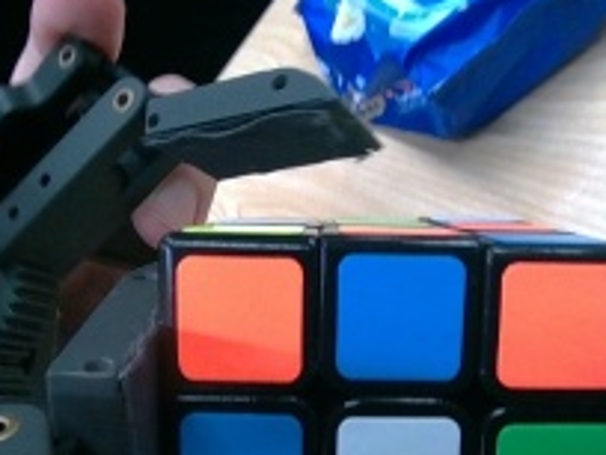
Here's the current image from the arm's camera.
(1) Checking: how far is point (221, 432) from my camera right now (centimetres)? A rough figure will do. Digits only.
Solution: 8
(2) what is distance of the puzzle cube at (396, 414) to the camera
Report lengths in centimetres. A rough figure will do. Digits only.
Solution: 8
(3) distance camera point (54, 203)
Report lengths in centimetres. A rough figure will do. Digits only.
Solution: 14
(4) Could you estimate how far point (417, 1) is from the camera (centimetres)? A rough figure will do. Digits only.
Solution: 29
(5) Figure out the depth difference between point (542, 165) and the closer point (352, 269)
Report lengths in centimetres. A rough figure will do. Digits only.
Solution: 17
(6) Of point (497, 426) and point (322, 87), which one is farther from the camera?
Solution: point (322, 87)
